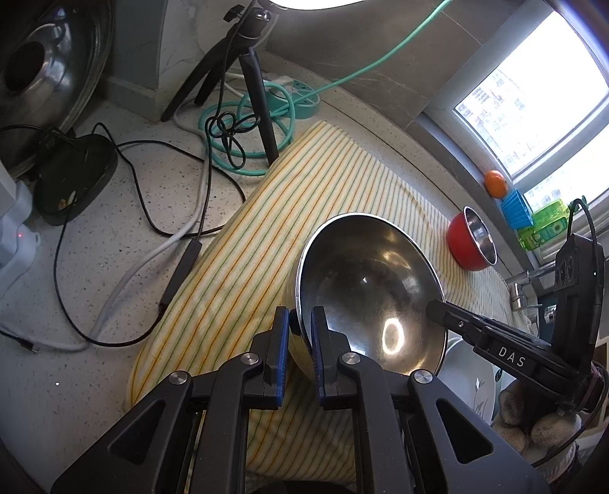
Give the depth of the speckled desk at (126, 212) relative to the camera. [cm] 19.9
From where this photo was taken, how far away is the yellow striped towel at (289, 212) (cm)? 23.5
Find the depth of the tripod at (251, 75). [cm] 18.3
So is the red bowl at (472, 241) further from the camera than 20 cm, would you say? yes
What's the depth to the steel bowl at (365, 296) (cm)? 18.8
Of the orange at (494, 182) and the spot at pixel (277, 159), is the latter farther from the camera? no
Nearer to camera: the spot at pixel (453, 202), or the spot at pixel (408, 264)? spot at pixel (408, 264)
